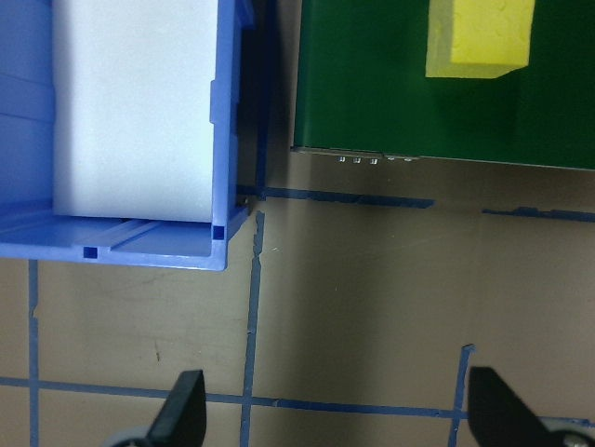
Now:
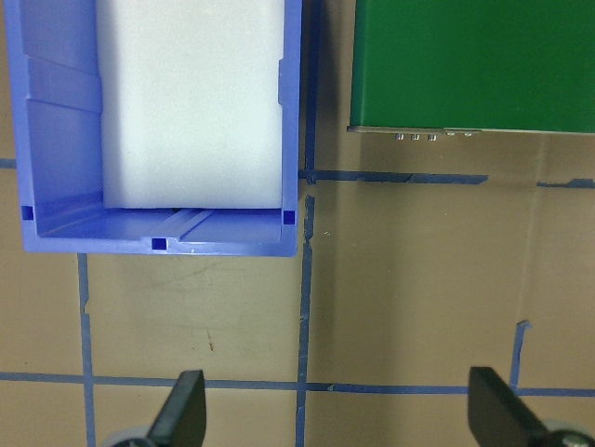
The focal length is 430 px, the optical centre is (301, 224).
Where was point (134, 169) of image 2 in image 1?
[84, 179]
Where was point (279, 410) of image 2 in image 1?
[223, 423]
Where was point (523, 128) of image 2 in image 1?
[460, 155]
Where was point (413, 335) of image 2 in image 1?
[358, 354]
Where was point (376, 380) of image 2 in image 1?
[320, 398]
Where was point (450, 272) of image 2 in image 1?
[396, 293]
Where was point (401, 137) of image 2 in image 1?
[342, 159]
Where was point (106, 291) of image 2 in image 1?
[56, 297]
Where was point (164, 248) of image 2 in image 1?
[94, 257]
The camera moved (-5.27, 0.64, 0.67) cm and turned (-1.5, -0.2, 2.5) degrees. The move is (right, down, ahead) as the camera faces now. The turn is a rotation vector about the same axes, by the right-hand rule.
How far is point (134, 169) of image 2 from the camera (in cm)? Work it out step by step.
Match in image 1: (84, 179)
Lens distortion: small
Corrected for the turn = (84, 179) rotated by (1.5, 0.2, -2.5) degrees = (83, 177)
Shift in x = 83 - 134 = -51 px
Pixels from centre = 83 - 301 = -218 px
Depth = (focal length × move right - pixels from centre × move ahead) / shift = (430 × (-5.27) - (-218) × 0.67) / (-51) = (-2266.1 - (-146.06)) / (-51) = -2120.04 / (-51) = 41.6 cm
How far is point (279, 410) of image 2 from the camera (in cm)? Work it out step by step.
Match in image 1: (223, 423)
Lens distortion: small
Corrected for the turn = (223, 423) rotated by (1.5, 0.2, -2.5) degrees = (234, 413)
Shift in x = 234 - 279 = -45 px
Pixels from centre = 234 - 301 = -67 px
Depth = (focal length × move right - pixels from centre × move ahead) / shift = (430 × (-5.27) - (-67) × 0.67) / (-45) = (-2266.1 - (-44.89)) / (-45) = -2221.21 / (-45) = 49.4 cm
